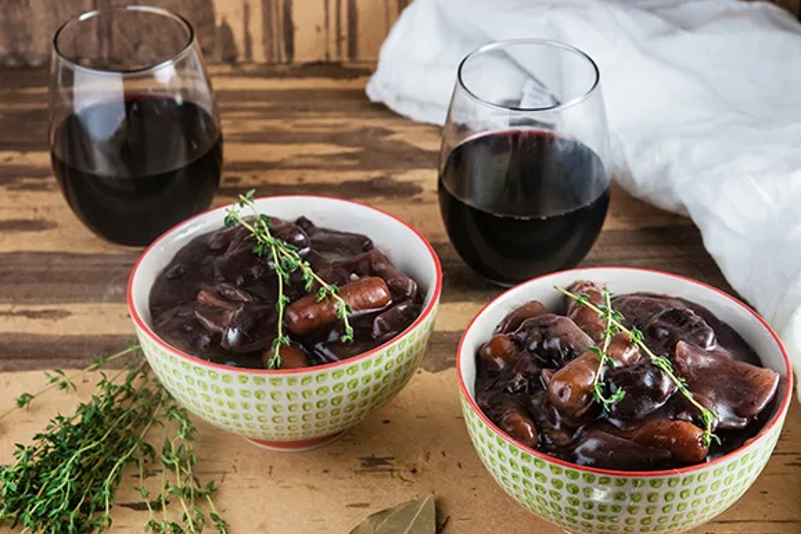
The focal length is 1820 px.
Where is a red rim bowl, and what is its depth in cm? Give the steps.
Location: (597, 275)
Endpoints: (464, 330), (791, 386)
Size in pixels = √((791 - 464)² + (386 - 330)²) = 332 px
True size ≈ 15.3 cm
Distance = focal length × true size / size in pixels = 1820 × 15.3 / 332 = 83.9 cm
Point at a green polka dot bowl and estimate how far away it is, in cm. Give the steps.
Location: (621, 490)
Endpoints: (466, 423), (779, 432)
Size in pixels = √((779 - 466)² + (432 - 423)²) = 313 px
True size ≈ 13.2 cm
Distance = focal length × true size / size in pixels = 1820 × 13.2 / 313 = 76.8 cm
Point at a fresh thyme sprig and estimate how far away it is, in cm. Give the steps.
Location: (284, 271)
Endpoints: (239, 196), (342, 341)
Size in pixels = √((342 - 239)² + (341 - 196)²) = 178 px
True size ≈ 8.3 cm
Distance = focal length × true size / size in pixels = 1820 × 8.3 / 178 = 84.9 cm
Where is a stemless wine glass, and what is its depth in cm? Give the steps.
Location: (524, 158)
Endpoints: (513, 283), (532, 42)
Size in pixels = √((532 - 513)² + (283 - 42)²) = 242 px
True size ≈ 12.3 cm
Distance = focal length × true size / size in pixels = 1820 × 12.3 / 242 = 92.5 cm
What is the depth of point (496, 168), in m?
0.924
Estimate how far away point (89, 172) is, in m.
0.948
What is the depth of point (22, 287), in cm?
96.8
